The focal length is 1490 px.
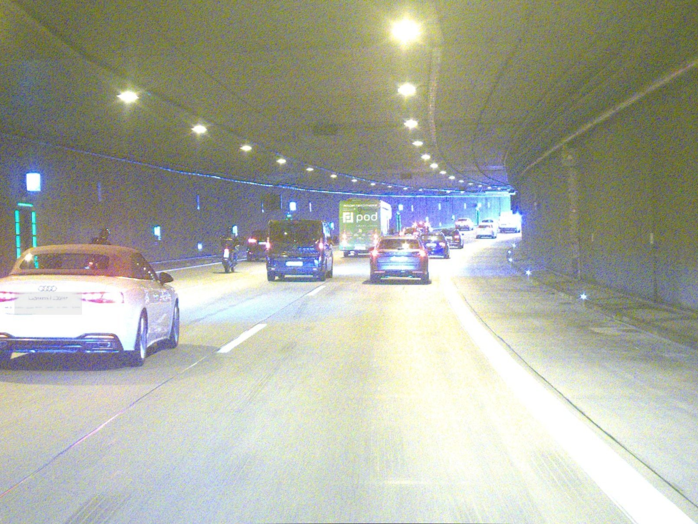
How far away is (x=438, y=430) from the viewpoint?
11.9 m

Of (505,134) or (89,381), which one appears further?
(505,134)

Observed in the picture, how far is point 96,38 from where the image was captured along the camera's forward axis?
88.2ft

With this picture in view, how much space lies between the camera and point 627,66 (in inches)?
1111

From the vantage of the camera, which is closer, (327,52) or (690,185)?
(690,185)

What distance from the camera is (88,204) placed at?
165 feet

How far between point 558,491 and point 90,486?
284 centimetres

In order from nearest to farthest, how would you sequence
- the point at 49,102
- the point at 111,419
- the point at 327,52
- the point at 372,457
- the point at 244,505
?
1. the point at 244,505
2. the point at 372,457
3. the point at 111,419
4. the point at 327,52
5. the point at 49,102

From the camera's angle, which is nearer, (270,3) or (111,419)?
(111,419)

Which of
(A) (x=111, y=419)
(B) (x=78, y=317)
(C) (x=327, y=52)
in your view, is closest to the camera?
(A) (x=111, y=419)

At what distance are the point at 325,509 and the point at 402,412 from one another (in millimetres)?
4637

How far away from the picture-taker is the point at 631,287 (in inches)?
1335

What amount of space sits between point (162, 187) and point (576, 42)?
3650cm

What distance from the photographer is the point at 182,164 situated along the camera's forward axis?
217 ft

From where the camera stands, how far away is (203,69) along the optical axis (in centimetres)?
3141

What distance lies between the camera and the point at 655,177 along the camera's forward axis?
30.0 metres

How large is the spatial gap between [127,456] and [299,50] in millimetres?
19039

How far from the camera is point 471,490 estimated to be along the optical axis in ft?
29.9

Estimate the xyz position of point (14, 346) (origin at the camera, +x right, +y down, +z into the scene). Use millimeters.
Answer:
(-3403, 851, 15257)

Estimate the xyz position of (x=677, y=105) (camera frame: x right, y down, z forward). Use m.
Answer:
(5.98, -2.83, 27.11)

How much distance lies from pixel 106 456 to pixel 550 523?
12.0 feet

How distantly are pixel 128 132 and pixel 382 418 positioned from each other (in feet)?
125

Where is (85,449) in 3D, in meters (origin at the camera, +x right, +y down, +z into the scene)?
(-1.89, 1.34, 10.79)
